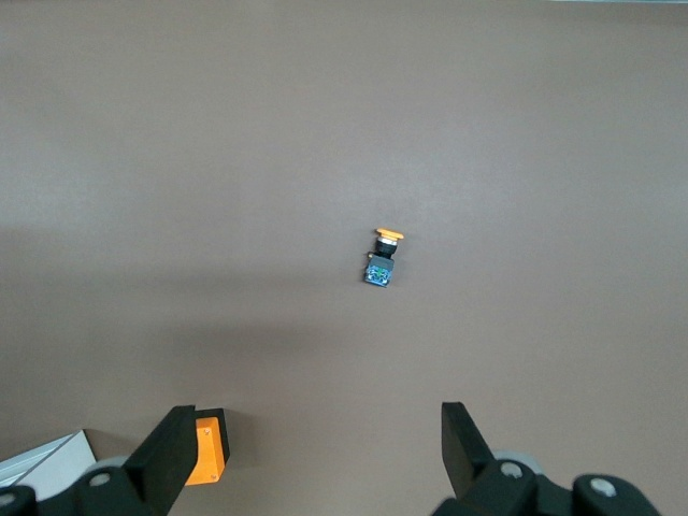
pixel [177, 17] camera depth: 22.4 inches
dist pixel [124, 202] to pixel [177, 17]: 10.5 inches
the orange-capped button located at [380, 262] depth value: 22.6 inches
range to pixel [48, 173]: 23.0 inches
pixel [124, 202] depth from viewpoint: 23.2 inches
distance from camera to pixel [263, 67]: 22.7 inches
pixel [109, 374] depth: 23.9 inches
